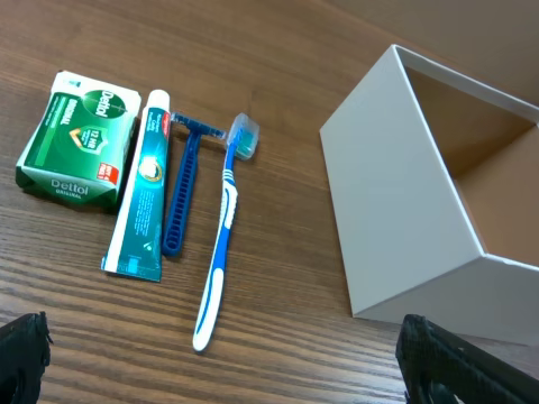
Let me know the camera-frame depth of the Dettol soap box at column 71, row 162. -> Along the camera's viewing axis, the Dettol soap box at column 71, row 162 is 20.5 centimetres out.
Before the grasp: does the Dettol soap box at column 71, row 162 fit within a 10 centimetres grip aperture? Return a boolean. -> True
